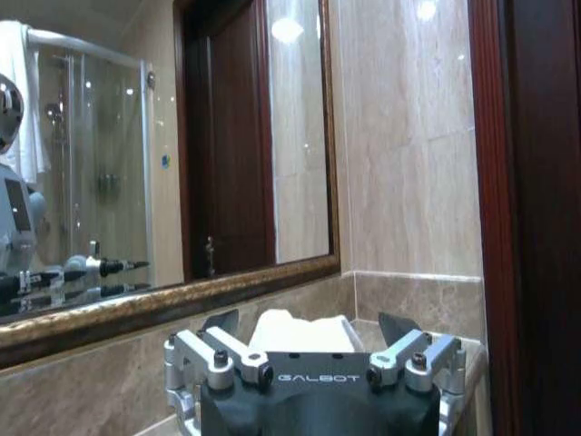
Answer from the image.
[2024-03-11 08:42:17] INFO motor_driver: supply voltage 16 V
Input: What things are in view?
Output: There is a gripper, a framed mirror, a white cloth, beige tiled walls, dark red-brown wood, and a reflected glass shower and door.
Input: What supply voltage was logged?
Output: The logged supply voltage was 16 V.
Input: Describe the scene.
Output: A robot's gripper is held in front of a tiled bathroom wall with a large framed mirror. The mirror reflects a glass shower, a dark wooden door and part of the robot. A crumpled white cloth lies just beyond the gripper.
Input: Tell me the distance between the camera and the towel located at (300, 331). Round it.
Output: 54 centimeters
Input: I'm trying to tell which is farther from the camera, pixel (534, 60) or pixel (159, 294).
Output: pixel (534, 60)
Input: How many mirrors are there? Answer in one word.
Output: One
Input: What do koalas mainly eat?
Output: Eucalyptus leaves
